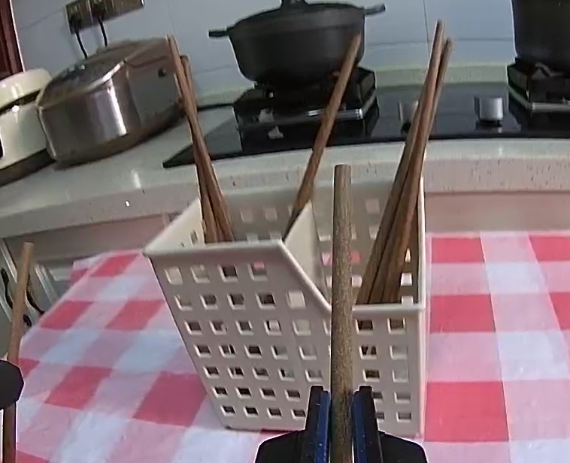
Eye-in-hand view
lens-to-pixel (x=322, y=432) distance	10 cm
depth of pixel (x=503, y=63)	93 cm
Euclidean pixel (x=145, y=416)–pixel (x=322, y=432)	29 cm
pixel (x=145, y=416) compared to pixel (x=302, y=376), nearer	Pixel (x=302, y=376)
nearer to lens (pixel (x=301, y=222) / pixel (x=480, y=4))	Pixel (x=301, y=222)
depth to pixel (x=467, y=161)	47 cm
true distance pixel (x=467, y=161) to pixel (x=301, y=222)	27 cm
